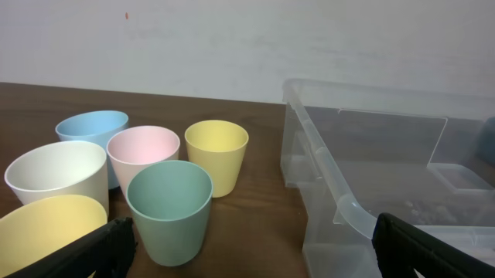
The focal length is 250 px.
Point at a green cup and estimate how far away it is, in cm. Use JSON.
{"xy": [171, 188], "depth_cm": 26.7}
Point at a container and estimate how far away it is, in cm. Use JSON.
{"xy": [385, 147], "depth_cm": 42.7}
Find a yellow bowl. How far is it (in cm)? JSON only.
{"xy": [54, 220], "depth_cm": 20.6}
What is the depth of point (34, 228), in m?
0.197
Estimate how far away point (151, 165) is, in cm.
24.5
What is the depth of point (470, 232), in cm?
15.3
